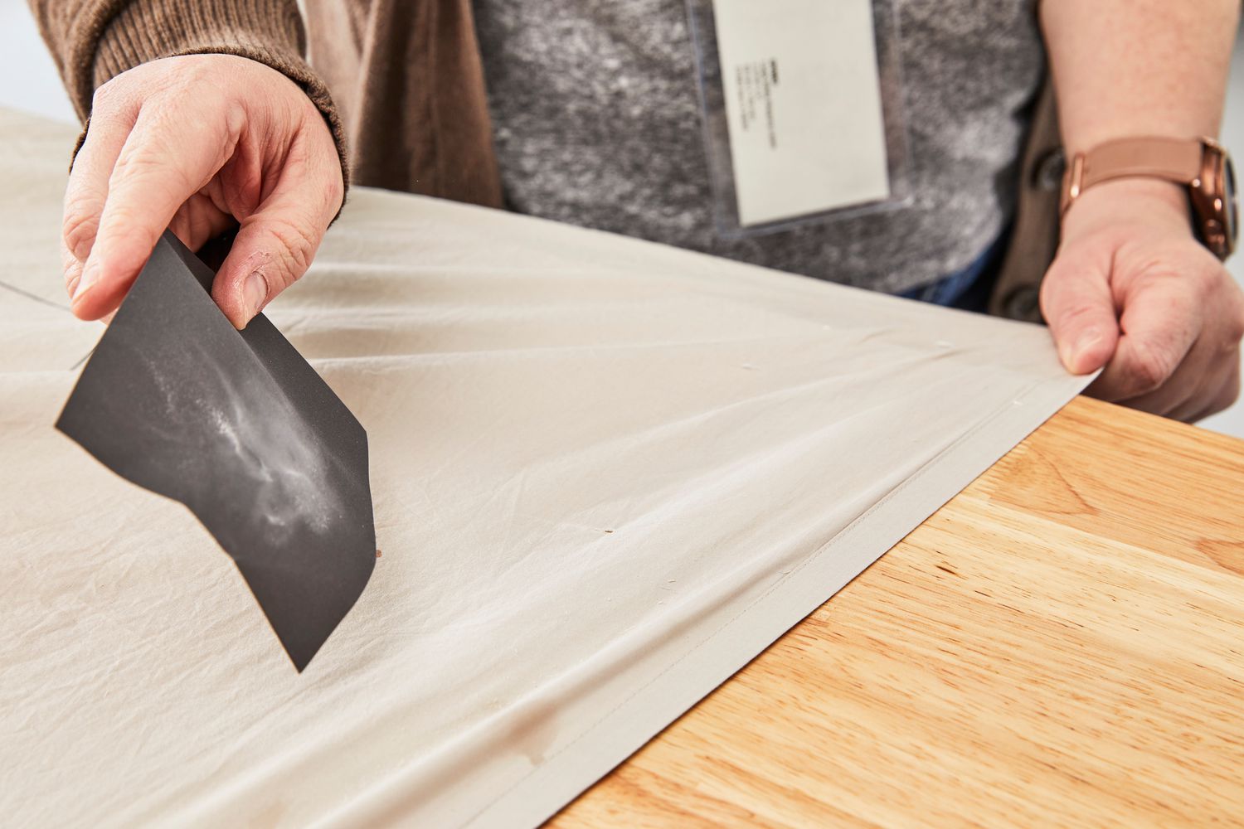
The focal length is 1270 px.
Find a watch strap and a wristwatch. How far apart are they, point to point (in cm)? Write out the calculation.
Watch strap: pixel (1134, 163), depth ≈ 54.2 cm
Wristwatch: pixel (1168, 167), depth ≈ 53.4 cm
Gap across the image ≈ 1.2 cm
Depth gap = 54.2 - 53.4 = 0.8 cm
Distance = √(gap across the image² + depth gap²) = √(1.2² + 0.8²) = 1.4 cm
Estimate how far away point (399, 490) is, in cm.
37.0
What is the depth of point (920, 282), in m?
0.689
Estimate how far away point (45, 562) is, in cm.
34.5
